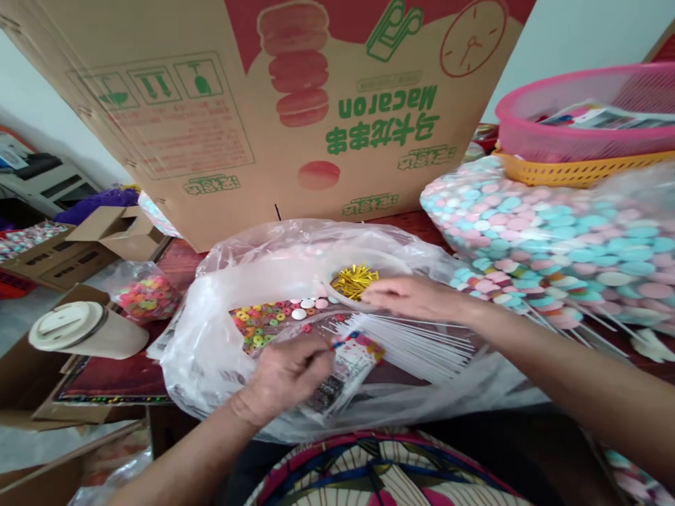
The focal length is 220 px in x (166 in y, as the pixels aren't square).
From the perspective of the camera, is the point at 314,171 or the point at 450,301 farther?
the point at 314,171

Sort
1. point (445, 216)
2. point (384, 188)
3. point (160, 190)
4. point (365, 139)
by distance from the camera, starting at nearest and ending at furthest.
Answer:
point (160, 190) → point (365, 139) → point (445, 216) → point (384, 188)

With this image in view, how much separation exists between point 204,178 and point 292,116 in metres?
0.219

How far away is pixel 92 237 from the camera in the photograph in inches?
42.96

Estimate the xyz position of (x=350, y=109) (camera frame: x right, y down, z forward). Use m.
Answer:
(0.020, -0.335, 0.409)

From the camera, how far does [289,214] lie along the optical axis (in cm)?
54.5

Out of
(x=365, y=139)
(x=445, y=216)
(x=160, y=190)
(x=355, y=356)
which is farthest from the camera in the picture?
(x=445, y=216)

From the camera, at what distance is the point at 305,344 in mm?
241

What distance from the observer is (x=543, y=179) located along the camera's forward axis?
474 mm

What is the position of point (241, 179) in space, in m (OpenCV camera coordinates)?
(-0.197, -0.200, 0.435)

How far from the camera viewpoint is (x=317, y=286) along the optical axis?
0.443 meters

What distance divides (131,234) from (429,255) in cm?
152.5

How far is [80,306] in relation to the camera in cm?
26.8

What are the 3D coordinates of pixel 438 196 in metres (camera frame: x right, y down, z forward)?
(0.219, -0.166, 0.548)

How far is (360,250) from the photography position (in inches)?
19.50

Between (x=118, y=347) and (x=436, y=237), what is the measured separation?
723 mm

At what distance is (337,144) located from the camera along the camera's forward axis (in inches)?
17.79

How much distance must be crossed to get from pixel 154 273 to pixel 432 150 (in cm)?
69.3

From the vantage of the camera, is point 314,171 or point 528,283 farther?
point 314,171

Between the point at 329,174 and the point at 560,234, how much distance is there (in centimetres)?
41.7

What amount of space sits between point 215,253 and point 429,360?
1.312 ft

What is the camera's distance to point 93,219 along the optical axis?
1.187 meters

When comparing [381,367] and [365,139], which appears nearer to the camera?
[381,367]
